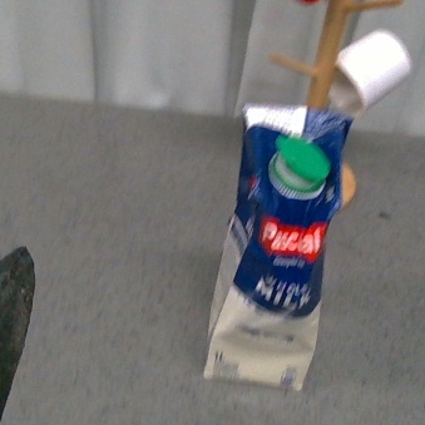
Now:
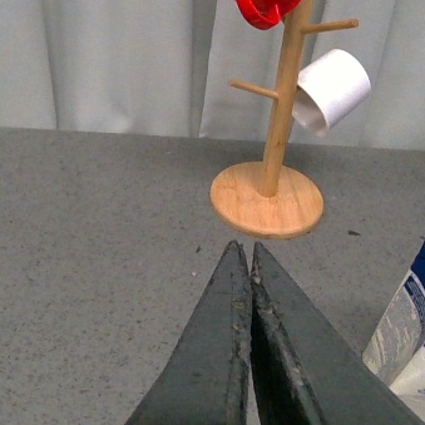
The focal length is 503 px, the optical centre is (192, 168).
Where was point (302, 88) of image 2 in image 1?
[341, 68]
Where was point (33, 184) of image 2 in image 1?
[71, 152]
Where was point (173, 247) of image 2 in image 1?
[205, 218]
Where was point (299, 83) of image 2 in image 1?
[338, 63]
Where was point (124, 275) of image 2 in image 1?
[157, 241]
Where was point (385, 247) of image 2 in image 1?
[416, 231]
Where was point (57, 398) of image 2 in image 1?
[89, 348]
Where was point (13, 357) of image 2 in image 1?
[49, 309]
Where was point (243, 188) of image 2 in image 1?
hidden
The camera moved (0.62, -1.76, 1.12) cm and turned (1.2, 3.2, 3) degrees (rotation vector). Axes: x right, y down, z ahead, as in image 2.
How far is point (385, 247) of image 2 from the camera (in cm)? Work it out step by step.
Match in image 1: (416, 231)
Lens distortion: small
With the camera's turn undone = (416, 231) rotated by (-1.2, -3.2, -3) degrees = (387, 229)
Parallax in y = 229 - 247 = -18 px
Pixels from centre = 229 - 168 = 61 px
Depth = (focal length * move down - pixels from centre * move ahead) / parallax = (503 * (-1.76) - 61 * 1.12) / (-18) = (-885.28 - 68.32) / (-18) = -953.6 / (-18) = 53.0 cm
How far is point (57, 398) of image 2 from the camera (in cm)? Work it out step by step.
Match in image 1: (89, 348)
Lens distortion: small
With the camera's turn undone = (89, 348) rotated by (-1.2, -3.2, -3) degrees = (69, 368)
Parallax in y = 368 - 398 = -30 px
Pixels from centre = 368 - 168 = 200 px
Depth = (focal length * move down - pixels from centre * move ahead) / parallax = (503 * (-1.76) - 200 * 1.12) / (-30) = (-885.28 - 224) / (-30) = -1109.28 / (-30) = 37.0 cm
